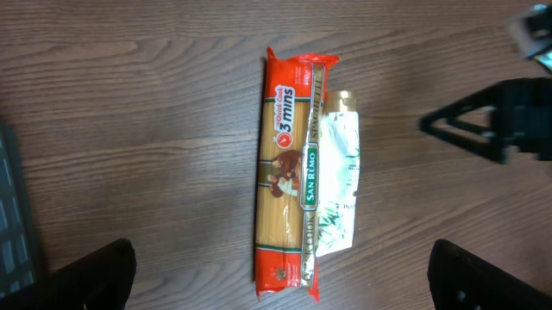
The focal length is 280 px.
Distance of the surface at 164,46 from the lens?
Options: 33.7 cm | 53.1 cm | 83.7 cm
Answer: 33.7 cm
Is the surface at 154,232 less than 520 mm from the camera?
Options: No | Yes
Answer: Yes
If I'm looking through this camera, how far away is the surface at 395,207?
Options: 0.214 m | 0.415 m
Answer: 0.415 m
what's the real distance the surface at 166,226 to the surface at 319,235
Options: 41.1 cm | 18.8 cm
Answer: 18.8 cm
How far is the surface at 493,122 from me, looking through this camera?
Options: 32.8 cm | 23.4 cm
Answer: 23.4 cm
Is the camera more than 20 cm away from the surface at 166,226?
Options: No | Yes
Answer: Yes
